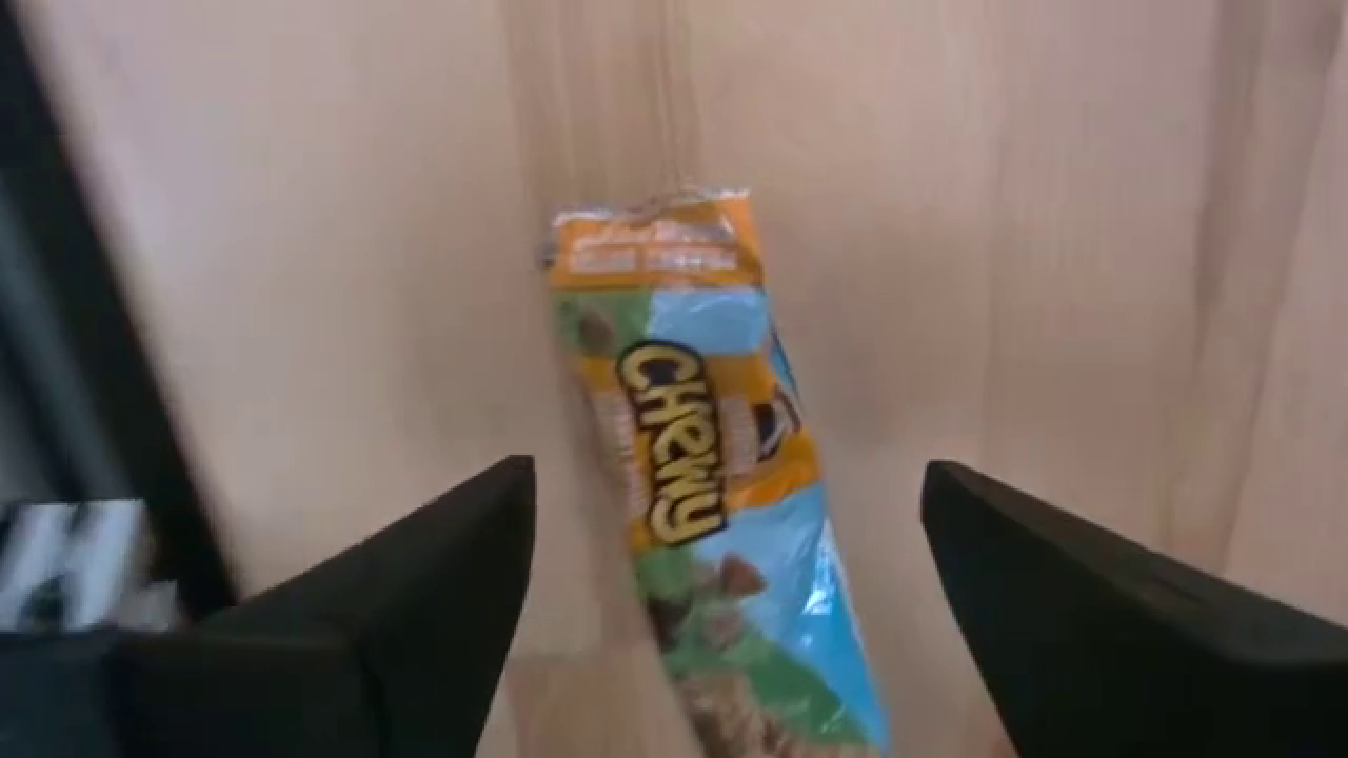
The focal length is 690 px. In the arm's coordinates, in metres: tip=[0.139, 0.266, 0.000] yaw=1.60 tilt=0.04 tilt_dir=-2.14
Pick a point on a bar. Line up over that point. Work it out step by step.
Bar: pixel (706, 525)
Going straight down, the gripper lands at: (738, 492)
Offset right in the picture ≈ -0.005 m
Offset up in the picture ≈ -0.001 m
Picture right, in the arm's axes = (cos(yaw), sin(yaw)) = (cos(1.60), sin(1.60)) = (-0.029, 1.000)
Picture up, in the arm's axes = (-sin(yaw), cos(yaw)) = (-1.000, -0.029)
Move = offset right · picture right + offset up · picture up = -0.005 · (-0.029, 1.000) + (-0.001) · (-1.000, -0.029) = (0.001, -0.005) m
Goal = tip + move = (0.139, 0.266) + (0.001, -0.005) = (0.140, 0.261) m
Distance to move = √(0.001² + (-0.005)²) = 0.005 m
Lined up before moving (within 0.02 m)? 0.005 < 0.02, so yes
